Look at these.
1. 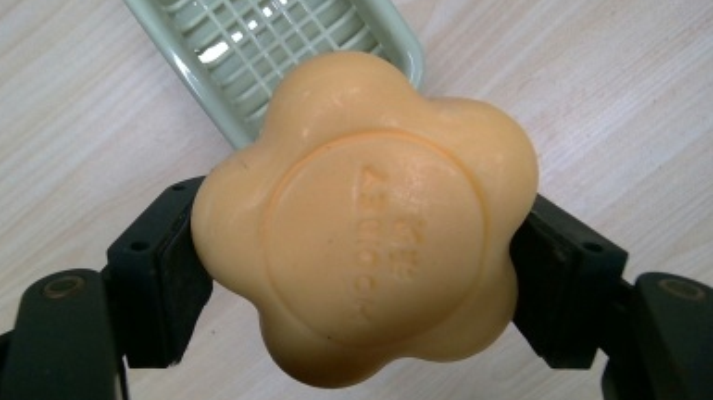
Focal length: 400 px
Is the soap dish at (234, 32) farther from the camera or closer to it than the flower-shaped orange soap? farther
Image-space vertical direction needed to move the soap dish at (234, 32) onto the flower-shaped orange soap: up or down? down
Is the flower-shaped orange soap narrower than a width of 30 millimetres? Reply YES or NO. NO
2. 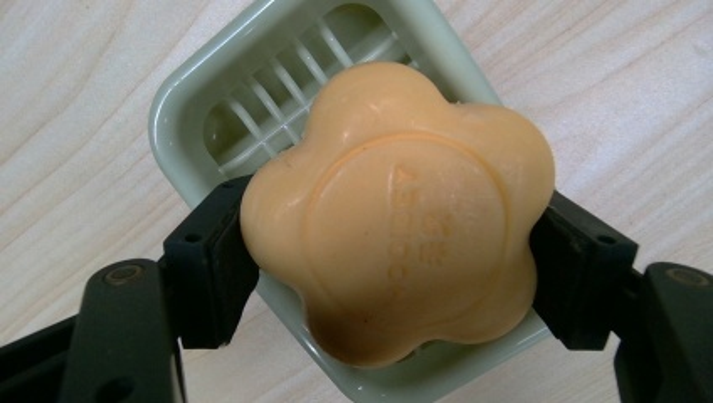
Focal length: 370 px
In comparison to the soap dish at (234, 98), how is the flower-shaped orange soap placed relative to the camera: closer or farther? closer
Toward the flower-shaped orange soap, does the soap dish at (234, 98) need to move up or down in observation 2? down
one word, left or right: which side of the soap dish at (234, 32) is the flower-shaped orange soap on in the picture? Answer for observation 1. right
